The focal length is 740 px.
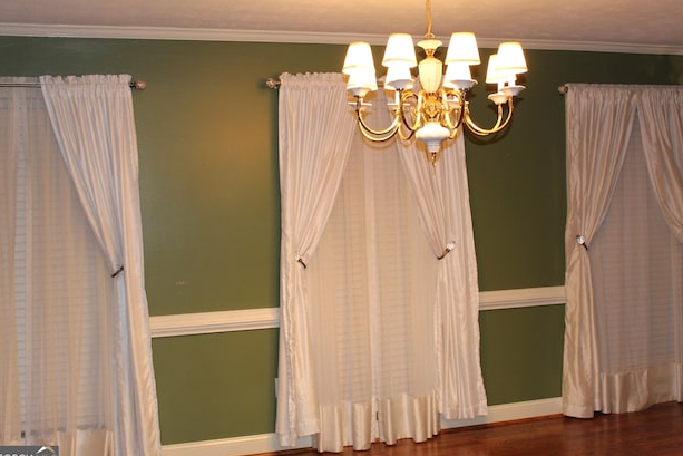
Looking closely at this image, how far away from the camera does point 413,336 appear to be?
15.5ft

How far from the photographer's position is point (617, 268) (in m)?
5.17

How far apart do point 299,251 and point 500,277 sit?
1445 millimetres

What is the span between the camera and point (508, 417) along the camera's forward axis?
502 centimetres

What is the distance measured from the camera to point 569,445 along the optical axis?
15.0 ft

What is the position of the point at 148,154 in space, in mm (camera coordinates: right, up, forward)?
(-1129, 431, 4346)

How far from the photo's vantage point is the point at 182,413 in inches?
174

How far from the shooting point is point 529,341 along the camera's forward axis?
506 cm

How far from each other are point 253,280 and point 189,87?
122cm

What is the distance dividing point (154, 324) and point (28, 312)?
69cm

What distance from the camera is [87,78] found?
4165 millimetres

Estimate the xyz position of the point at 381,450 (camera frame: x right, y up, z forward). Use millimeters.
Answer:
(248, -1376, 4567)

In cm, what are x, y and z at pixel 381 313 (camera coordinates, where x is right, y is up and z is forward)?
(25, -54, 467)

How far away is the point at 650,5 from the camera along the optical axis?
13.3ft

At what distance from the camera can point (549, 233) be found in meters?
5.10

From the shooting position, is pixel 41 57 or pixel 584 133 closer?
pixel 41 57

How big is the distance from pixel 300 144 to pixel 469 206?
3.93ft

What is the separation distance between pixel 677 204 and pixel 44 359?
14.1 ft

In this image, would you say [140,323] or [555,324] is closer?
[140,323]

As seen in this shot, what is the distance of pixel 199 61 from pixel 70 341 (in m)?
1.78

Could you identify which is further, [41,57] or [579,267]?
[579,267]
